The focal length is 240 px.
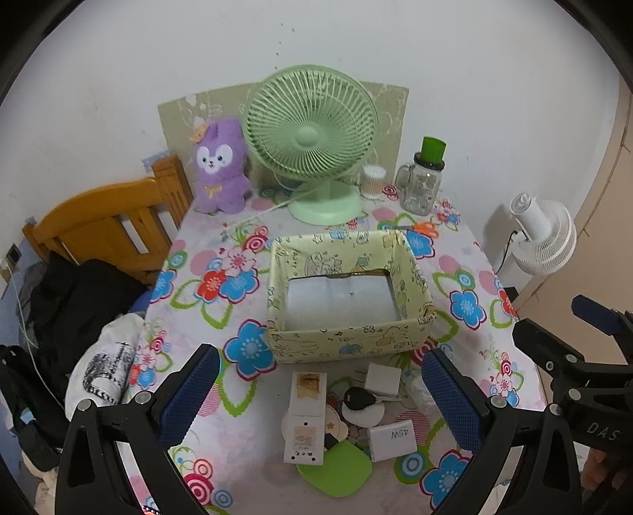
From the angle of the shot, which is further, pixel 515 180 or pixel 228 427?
pixel 515 180

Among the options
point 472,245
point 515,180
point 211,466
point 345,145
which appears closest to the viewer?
point 211,466

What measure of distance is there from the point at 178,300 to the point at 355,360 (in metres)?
0.322

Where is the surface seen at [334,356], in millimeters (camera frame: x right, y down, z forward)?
(20, 102, 300)

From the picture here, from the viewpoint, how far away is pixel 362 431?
26.6 centimetres

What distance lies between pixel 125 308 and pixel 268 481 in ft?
2.555

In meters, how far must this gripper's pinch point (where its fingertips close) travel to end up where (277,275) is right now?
0.191

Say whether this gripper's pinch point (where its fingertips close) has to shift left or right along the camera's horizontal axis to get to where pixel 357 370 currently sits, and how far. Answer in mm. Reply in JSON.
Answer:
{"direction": "right", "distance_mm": 54}

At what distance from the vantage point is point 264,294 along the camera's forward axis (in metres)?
0.399

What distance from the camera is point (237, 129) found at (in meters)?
0.446

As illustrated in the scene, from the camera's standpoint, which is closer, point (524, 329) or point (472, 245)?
point (524, 329)

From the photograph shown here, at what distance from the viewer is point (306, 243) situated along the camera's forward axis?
34.5 cm

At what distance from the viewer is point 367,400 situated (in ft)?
0.887

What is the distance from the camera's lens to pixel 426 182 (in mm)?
467

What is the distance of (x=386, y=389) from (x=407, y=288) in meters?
0.142

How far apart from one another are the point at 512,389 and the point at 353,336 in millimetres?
309

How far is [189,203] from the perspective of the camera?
0.573 m

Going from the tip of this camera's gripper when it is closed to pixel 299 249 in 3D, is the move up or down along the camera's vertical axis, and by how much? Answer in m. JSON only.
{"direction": "up", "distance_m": 0.074}

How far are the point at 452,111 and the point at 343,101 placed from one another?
0.399 meters

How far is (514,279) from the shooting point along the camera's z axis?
111.4cm

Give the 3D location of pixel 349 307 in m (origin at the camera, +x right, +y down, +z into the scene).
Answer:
(0.047, 0.048, 0.375)

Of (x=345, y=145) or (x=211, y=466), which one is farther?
(x=345, y=145)

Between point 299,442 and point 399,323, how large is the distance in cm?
17.6

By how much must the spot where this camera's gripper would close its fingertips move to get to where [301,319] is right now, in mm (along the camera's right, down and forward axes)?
(-26, 29, 233)

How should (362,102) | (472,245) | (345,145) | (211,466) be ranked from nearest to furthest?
(211,466) → (362,102) → (345,145) → (472,245)

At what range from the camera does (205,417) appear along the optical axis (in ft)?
0.879

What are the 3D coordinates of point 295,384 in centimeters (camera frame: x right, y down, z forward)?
(-2.9, 13.4, 28.0)
